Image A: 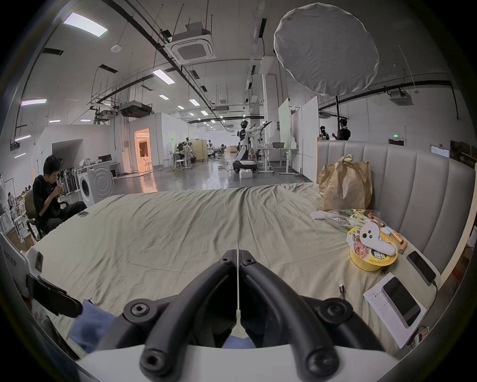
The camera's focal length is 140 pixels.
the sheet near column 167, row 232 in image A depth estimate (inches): 20
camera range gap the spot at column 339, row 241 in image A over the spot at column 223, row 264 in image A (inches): 12
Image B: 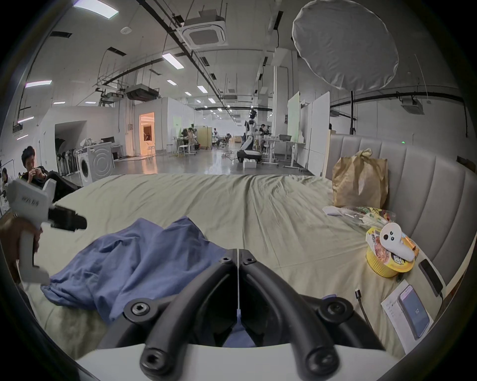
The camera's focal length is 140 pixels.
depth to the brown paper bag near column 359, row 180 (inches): 18
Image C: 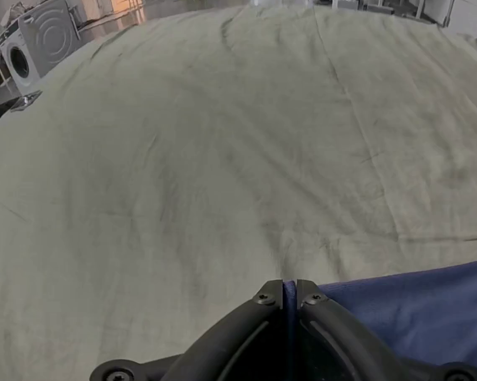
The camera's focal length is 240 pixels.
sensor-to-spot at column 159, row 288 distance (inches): 6
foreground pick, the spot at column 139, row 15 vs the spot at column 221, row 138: spot at column 221, row 138
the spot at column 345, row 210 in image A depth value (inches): 18
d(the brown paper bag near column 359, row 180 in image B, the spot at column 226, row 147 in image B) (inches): 267
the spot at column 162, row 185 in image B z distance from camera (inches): 29
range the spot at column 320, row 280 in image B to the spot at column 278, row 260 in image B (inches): 4
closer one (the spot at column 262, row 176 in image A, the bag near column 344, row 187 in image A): bag near column 344, row 187 in image A
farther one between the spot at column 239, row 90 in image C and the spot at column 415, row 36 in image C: spot at column 415, row 36 in image C
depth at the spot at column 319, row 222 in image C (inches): 6
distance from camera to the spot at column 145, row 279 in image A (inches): 11
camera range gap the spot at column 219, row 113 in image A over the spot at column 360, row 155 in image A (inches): 250
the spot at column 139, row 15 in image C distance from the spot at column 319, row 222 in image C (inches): 215
